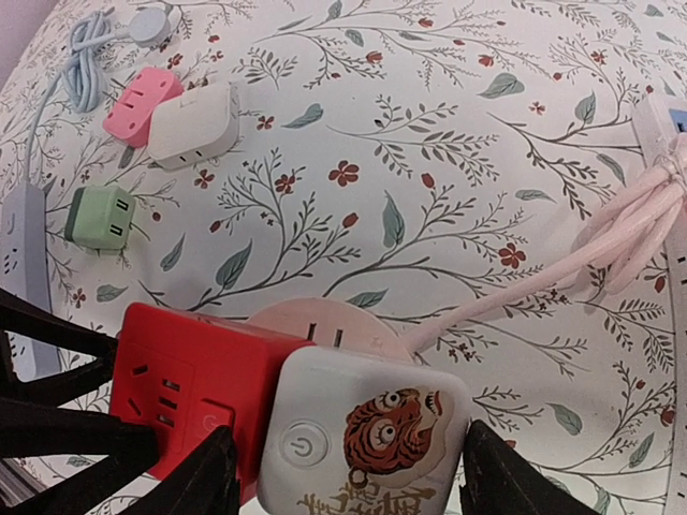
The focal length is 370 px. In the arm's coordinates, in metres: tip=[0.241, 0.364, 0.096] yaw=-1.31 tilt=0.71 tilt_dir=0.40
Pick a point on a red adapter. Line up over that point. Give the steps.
Red adapter: pixel (194, 372)
Going straight down, the gripper lands at: (349, 444)
Gap right in the image ≈ -0.047 m
Gap up in the image ≈ 0.020 m
Image right, in the arm's axes = (cos(yaw), sin(yaw)) = (cos(-1.31), sin(-1.31)) = (0.258, -0.966)
Image up, in the arm's axes = (-sin(yaw), cos(yaw)) = (0.966, 0.258)
Move = gap right * image right + gap up * image up = -0.047 * (0.258, -0.966) + 0.020 * (0.966, 0.258) = (0.007, 0.051) m
Goal = tip + move = (0.241, 0.364) + (0.007, 0.051) = (0.248, 0.415) m
Length of the move = sqrt(0.007^2 + 0.051^2) = 0.051 m
Lined up before moving (within 0.02 m)? 0.051 >= 0.02, so no
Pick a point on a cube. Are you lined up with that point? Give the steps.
Cube: pixel (101, 214)
Going straight down, the gripper lands at: (349, 444)
Gap right in the image ≈ -0.169 m
Gap up in the image ≈ 0.110 m
Image right, in the arm's axes = (cos(yaw), sin(yaw)) = (cos(-1.31), sin(-1.31)) = (0.258, -0.966)
Image up, in the arm's axes = (-sin(yaw), cos(yaw)) = (0.966, 0.258)
Move = gap right * image right + gap up * image up = -0.169 * (0.258, -0.966) + 0.110 * (0.966, 0.258) = (0.063, 0.192) m
Goal = tip + move = (0.241, 0.364) + (0.063, 0.192) = (0.304, 0.556) m
Length of the move = sqrt(0.063^2 + 0.192^2) = 0.202 m
Lined up (within 0.02 m)? 0.202 >= 0.02, so no
